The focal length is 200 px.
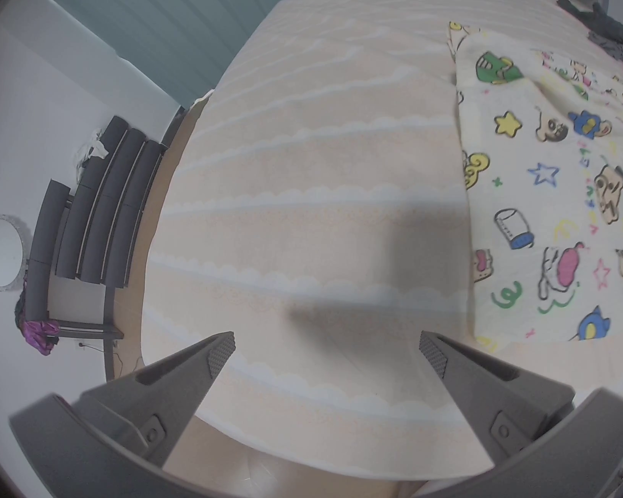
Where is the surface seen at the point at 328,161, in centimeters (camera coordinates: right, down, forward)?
(1.5, -8.0, 17.0)

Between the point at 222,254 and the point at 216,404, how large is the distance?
0.515 feet

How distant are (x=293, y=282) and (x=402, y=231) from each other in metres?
0.092

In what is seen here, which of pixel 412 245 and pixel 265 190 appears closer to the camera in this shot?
pixel 412 245

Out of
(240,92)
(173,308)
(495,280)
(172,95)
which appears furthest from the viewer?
(172,95)

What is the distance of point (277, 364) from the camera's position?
0.487ft

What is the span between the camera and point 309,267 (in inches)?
6.09

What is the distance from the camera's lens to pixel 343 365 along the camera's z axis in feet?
0.422

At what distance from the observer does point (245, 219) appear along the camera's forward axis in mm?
195

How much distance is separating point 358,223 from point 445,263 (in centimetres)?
6.9

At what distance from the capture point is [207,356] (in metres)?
0.075

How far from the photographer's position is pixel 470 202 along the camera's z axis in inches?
4.47

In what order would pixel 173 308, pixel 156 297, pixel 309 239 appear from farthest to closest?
pixel 156 297 > pixel 173 308 > pixel 309 239

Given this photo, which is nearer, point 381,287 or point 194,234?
point 381,287

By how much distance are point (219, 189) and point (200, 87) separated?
6.399ft

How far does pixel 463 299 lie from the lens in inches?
4.15

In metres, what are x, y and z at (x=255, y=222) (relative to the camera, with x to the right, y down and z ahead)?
(-0.055, -0.026, 0.188)

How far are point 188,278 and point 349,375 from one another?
0.659ft

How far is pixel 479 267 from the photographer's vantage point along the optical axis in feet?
0.342

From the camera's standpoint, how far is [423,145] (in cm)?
13.6

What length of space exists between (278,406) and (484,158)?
0.263m

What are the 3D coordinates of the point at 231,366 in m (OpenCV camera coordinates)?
(-0.076, 0.110, 0.165)

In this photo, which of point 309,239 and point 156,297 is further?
point 156,297
